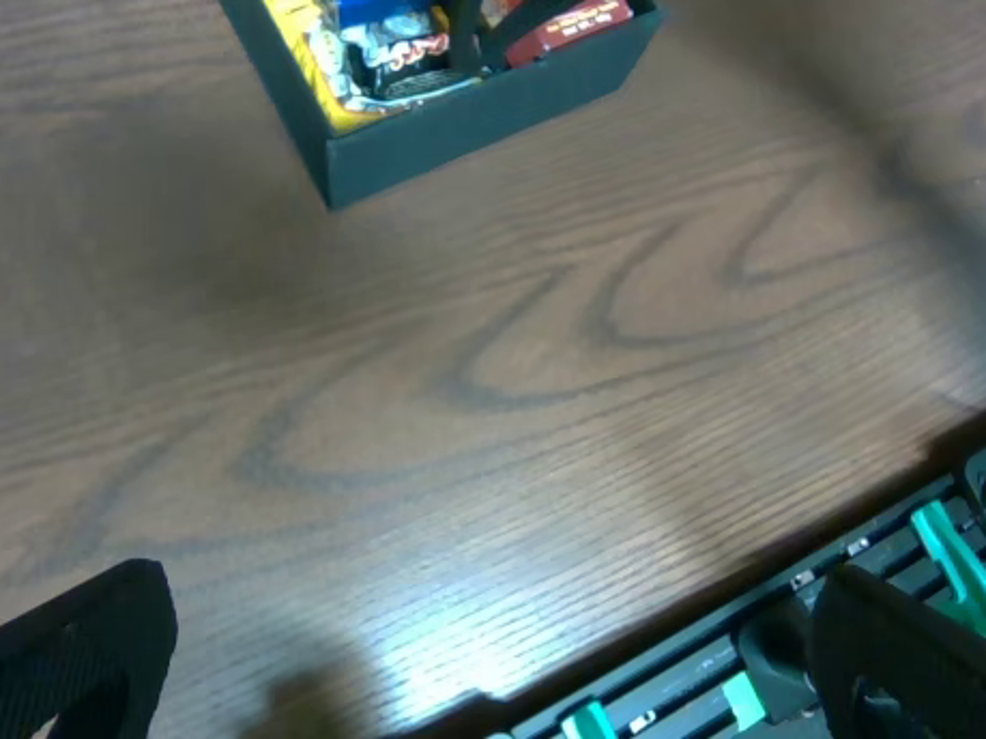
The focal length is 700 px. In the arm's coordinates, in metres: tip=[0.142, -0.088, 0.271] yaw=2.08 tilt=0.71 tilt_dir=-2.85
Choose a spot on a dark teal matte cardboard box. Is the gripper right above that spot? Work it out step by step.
Dark teal matte cardboard box: at (374, 157)
Where the gripper would land: (382, 540)
Offset right in the image: about -0.014 m
Offset up in the image: about 0.194 m
Image right, in the arm's axes = (cos(yaw), sin(yaw)) = (cos(2.08), sin(2.08)) = (-0.487, 0.873)
Image up, in the arm's axes = (-sin(yaw), cos(yaw)) = (-0.873, -0.487)
Move = offset right * image right + offset up * image up = -0.014 * (-0.487, 0.873) + 0.194 * (-0.873, -0.487) = (-0.163, -0.107) m
New position = tip + move = (0.142, -0.088) + (-0.163, -0.107) = (-0.021, -0.195) m
Distance to move = sqrt((-0.163)^2 + (-0.107)^2) = 0.195 m
Lined up (within 0.02 m)? 0.195 >= 0.02, so no
